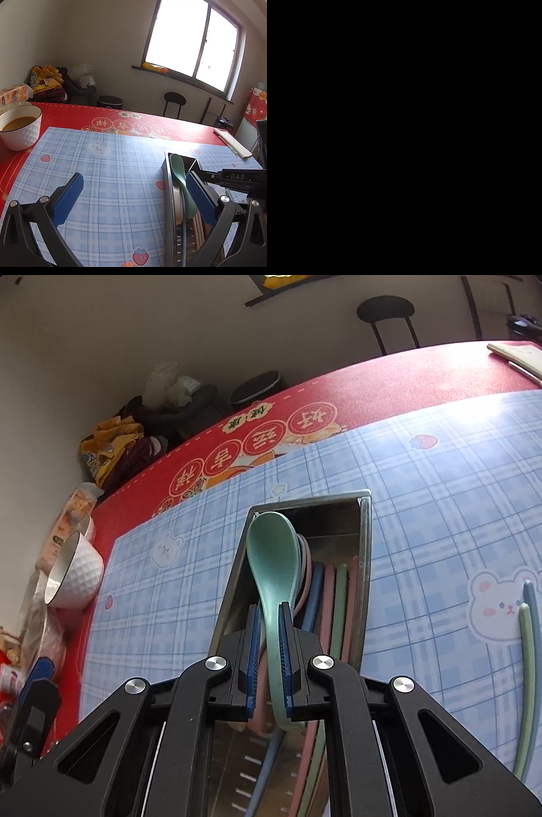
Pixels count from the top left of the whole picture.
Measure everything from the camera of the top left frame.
Find the distance between the spot at pixel (75,233) and the camera. Measure in millimetres. Tell me briefly.
=> From the viewpoint of this photo, the spot at pixel (75,233) is 128 millimetres away.
How far does the spot at pixel (116,44) lie from the point of view of this shot in millimetres? Tell me briefly.
=> Measured from the camera, the spot at pixel (116,44) is 962 millimetres away.
Need to know if the spot at pixel (80,178) is further from the camera than the black round stool at (175,97).
=> no
